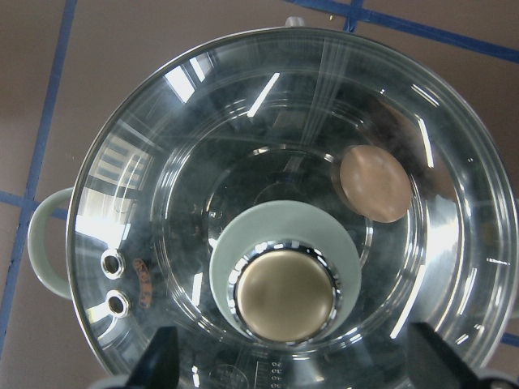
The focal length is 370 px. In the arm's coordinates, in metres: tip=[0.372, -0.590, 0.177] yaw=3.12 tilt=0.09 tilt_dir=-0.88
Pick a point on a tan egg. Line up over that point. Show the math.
Tan egg: pixel (375, 184)
Spot straight below the gripper: (289, 332)
Error right in the image: about 0.058 m
Error up in the image: about 0.062 m
Image right, in the arm's axes = (cos(yaw), sin(yaw)) = (cos(3.12), sin(3.12)) = (-1.000, 0.022)
Image up, in the arm's axes = (-sin(yaw), cos(yaw)) = (-0.022, -1.000)
Move = error right * image right + error up * image up = 0.058 * (-1.000, 0.022) + 0.062 * (-0.022, -1.000) = (-0.059, -0.061) m
New position = tip + move = (0.372, -0.590) + (-0.059, -0.061) = (0.313, -0.651) m
Length of the move = sqrt((-0.059)^2 + (-0.061)^2) = 0.085 m
Lined up before the move (within 0.02 m)? 0.085 >= 0.02, so no
